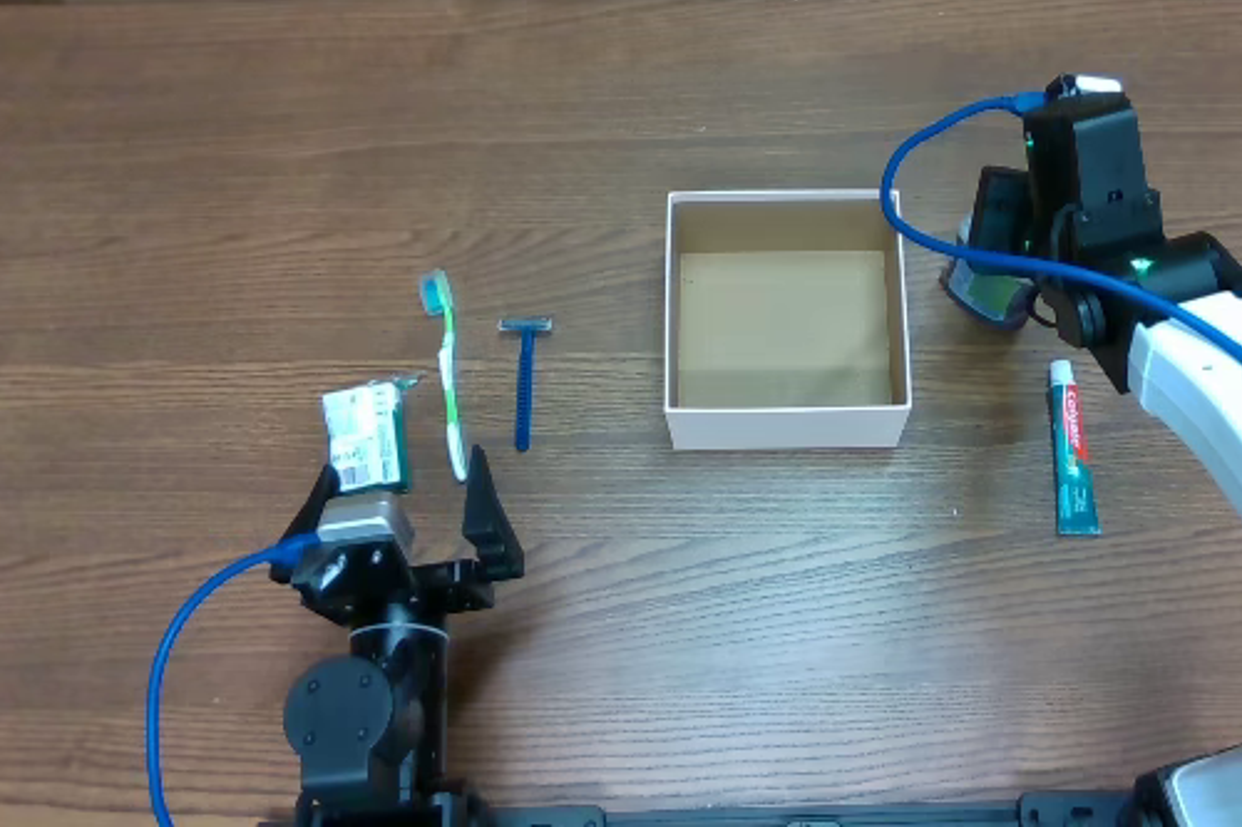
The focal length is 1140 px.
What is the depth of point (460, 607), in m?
0.730
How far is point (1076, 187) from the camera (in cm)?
62.4
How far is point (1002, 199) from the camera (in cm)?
74.4
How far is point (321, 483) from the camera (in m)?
0.737
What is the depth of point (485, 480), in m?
0.747
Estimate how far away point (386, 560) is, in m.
0.698
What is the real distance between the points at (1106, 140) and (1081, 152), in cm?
1.5
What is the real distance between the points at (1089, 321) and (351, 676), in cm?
42.7
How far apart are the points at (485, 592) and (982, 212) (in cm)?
40.5
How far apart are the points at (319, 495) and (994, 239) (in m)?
0.471
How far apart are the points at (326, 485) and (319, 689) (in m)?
0.184
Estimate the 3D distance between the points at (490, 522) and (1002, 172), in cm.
40.2
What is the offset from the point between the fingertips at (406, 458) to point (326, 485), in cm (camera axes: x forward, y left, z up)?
-1.5, 4.7, -1.7
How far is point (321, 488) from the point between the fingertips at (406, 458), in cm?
5.5
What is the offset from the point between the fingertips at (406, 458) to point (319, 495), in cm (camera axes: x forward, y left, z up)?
-2.6, 4.8, -2.2
